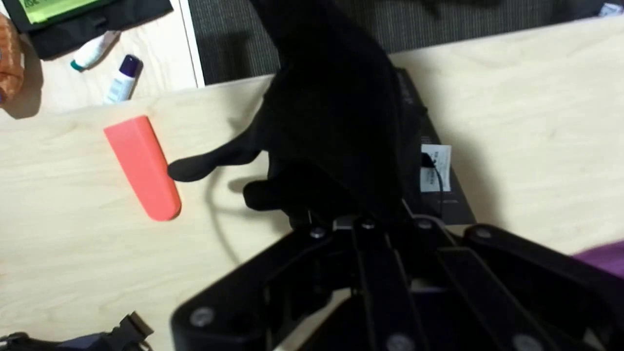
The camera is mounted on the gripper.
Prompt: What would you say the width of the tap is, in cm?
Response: I don't see a tap.

Prompt: Does the slim orange-red bar fit in 2.1 centimeters of space side to side? Answer yes or no.
Response: no

